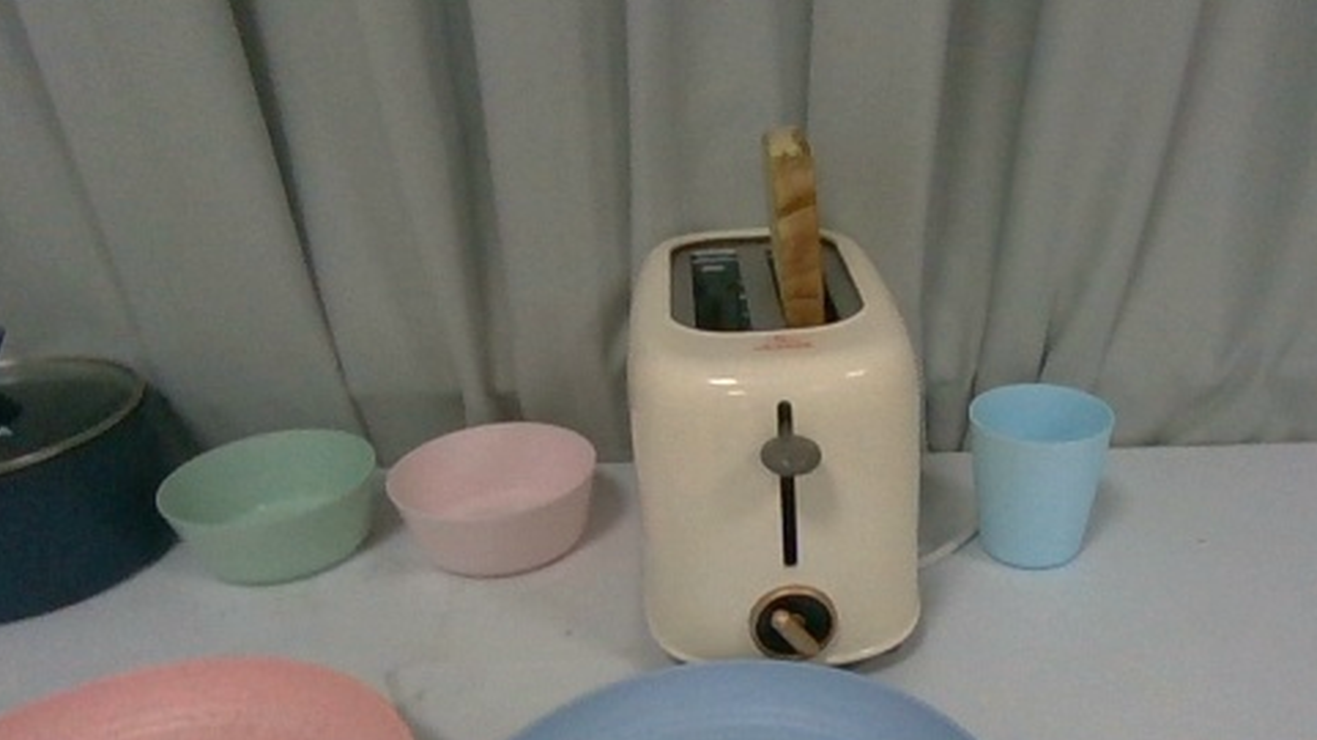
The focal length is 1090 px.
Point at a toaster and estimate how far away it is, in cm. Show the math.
Position in the image: (776, 431)
Edge pixels: (633, 446), (918, 446)
Size in pixels = 918 - 633 = 285 px
Real size ≈ 12.6 cm
Distance = focal length * real size / size in pixels = 1090 * 12.6 / 285 = 48.2 cm
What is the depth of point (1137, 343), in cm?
67.9
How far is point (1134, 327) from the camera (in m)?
0.671
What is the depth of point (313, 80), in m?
0.591
